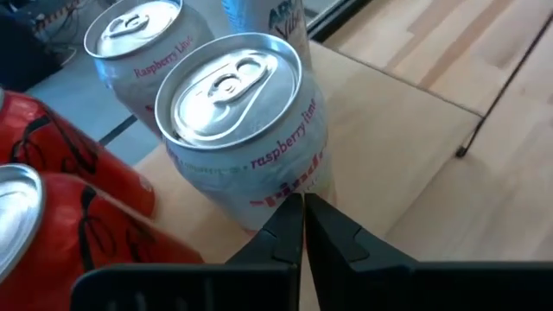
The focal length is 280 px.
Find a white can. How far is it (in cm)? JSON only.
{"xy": [270, 16], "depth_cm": 18.7}
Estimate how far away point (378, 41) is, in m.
0.332
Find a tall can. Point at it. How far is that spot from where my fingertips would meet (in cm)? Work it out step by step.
Where the fingertips would meet: pixel (304, 206), depth ≈ 11.0 cm
Tall can: pixel (240, 115), depth ≈ 9.4 cm
Forward = object depth − fingertip depth = 9.4 − 11.0 = -1.6 cm
Right of the fingertips ≈ -2.3 cm
Down from the fingertips ≈ -3.3 cm
Total distance = √(forward² + right² + down²) = √((-1.6)² + (-2.3)² + (-3.3)²) = 4.3 cm
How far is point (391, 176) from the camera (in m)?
0.196
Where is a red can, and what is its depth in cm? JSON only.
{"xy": [72, 230], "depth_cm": 9.2}
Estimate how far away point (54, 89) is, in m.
2.041
